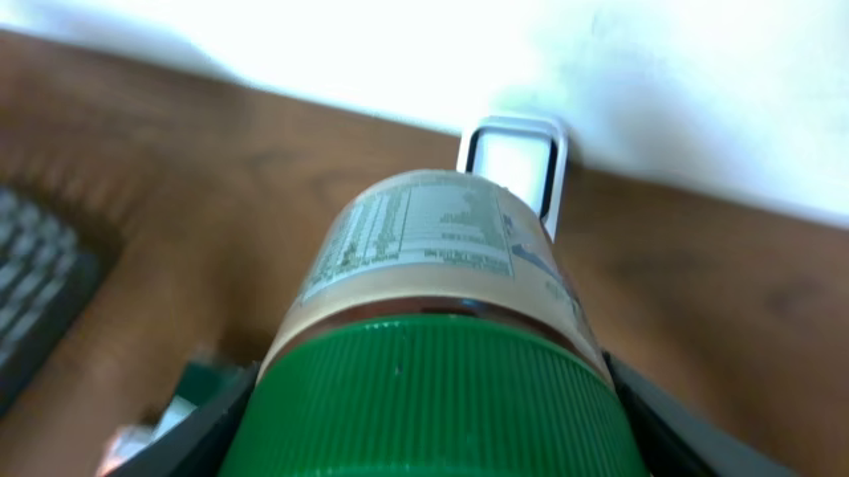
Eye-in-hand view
In the left-right direction, the Knorr container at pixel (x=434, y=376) is displaced from the claw by 0.002 metres to the right.
The Knorr container lies at roughly 0.058 metres from the camera.
Aligning the fingers with the Knorr container, as seen in the wrist camera, takes a vertical move of 0.030 metres up.
